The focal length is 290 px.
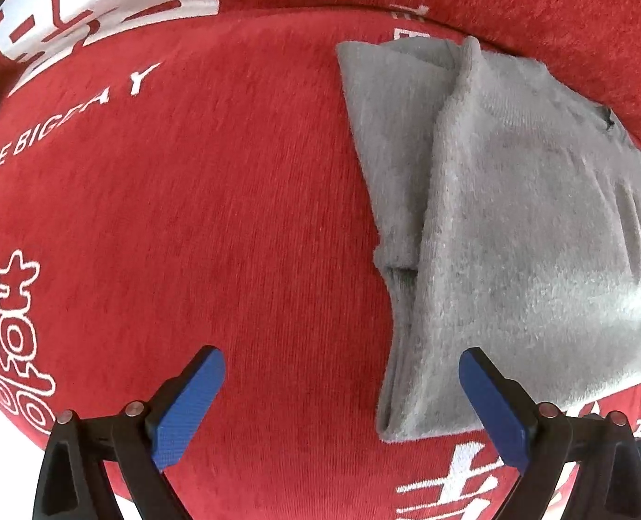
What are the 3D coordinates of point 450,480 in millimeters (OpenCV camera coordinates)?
(84, 149, 135)

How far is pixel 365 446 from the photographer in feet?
0.456

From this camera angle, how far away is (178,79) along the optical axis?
0.519 ft

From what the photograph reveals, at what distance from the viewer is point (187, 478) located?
5.59 inches

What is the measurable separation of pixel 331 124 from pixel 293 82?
4.4 cm

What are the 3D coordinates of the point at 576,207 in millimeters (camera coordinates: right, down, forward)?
(165, -36, 129)

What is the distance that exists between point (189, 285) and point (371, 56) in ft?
0.584

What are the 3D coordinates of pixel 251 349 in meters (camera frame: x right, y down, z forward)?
(-0.038, 0.048, 0.147)

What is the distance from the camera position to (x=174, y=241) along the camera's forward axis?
153mm

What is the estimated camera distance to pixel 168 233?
0.153 meters

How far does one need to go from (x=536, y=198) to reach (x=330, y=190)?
12.3 cm

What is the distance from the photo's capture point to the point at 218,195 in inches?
6.14

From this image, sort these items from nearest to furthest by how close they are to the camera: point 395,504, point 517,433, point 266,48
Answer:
point 517,433 < point 395,504 < point 266,48

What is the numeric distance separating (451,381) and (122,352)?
7.70 inches

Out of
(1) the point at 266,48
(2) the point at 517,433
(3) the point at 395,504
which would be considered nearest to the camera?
(2) the point at 517,433

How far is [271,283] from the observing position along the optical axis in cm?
15.0

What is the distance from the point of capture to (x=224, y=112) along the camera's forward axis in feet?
0.528

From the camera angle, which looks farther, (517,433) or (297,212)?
(297,212)

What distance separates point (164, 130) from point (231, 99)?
0.161ft

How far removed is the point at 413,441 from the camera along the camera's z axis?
0.450 feet

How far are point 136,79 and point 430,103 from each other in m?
0.211

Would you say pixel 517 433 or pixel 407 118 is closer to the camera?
pixel 517 433

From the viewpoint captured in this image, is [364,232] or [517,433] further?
[364,232]
